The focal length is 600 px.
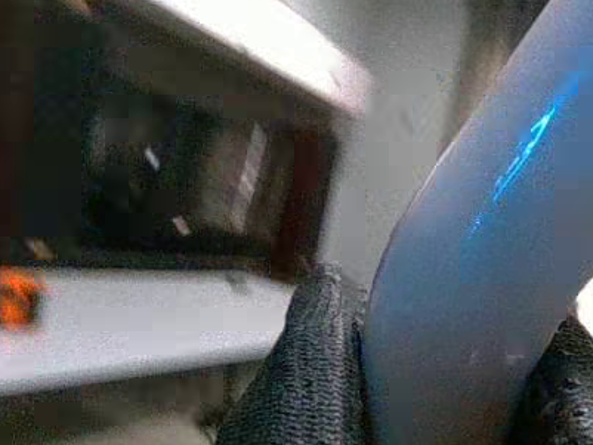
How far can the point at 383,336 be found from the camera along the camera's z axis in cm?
6.9

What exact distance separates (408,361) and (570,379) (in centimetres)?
1.8

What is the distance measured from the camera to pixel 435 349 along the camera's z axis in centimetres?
6.6

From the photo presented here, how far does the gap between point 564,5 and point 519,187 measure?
23 mm

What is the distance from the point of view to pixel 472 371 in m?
0.065

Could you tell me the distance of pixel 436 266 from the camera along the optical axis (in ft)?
0.214

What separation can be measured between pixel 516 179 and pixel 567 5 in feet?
0.072

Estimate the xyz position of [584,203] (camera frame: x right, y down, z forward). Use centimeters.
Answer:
(3.2, -0.2, 6.3)

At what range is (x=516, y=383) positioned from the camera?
65mm

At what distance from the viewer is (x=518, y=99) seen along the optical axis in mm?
66

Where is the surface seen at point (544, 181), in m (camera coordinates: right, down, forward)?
(0.027, -0.005, 0.062)

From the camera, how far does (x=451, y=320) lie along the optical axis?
2.55 inches

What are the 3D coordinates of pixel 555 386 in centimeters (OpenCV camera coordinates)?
(2.7, 1.7, 5.9)

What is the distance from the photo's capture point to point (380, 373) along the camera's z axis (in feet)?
0.228

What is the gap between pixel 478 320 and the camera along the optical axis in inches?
2.52
